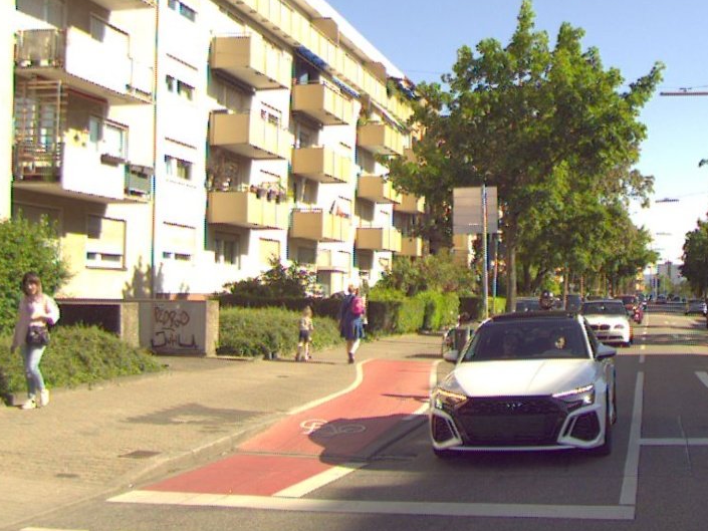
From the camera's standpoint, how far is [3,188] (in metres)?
24.3

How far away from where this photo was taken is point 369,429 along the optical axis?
11874mm

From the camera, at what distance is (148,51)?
3203 centimetres

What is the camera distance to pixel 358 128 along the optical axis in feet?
177

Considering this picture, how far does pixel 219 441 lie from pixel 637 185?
203 ft

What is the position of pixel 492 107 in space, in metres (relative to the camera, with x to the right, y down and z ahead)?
(4.26, -4.63, 30.07)

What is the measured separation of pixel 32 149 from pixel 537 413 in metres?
19.0

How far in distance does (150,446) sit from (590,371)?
448cm

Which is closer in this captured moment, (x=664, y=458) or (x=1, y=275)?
(x=664, y=458)

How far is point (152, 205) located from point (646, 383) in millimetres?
19926

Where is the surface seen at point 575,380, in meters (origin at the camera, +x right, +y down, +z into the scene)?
(2.25, 1.12, 9.87)

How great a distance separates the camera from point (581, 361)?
33.4 feet

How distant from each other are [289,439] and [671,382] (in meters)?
7.95

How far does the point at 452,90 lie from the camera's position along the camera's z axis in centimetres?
2895

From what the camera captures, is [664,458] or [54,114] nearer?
[664,458]

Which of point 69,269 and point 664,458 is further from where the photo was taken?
point 69,269

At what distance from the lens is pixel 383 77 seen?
57.8m

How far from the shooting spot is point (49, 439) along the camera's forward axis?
33.4 ft

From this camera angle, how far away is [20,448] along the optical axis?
31.7ft

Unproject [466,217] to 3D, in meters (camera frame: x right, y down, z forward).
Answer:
(2.59, -1.05, 22.53)

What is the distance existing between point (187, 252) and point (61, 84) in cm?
911

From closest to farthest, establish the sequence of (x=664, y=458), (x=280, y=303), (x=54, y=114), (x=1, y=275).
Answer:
1. (x=664, y=458)
2. (x=1, y=275)
3. (x=280, y=303)
4. (x=54, y=114)

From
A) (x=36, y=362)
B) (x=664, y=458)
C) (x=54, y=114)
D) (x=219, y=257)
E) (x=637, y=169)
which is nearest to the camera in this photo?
(x=664, y=458)
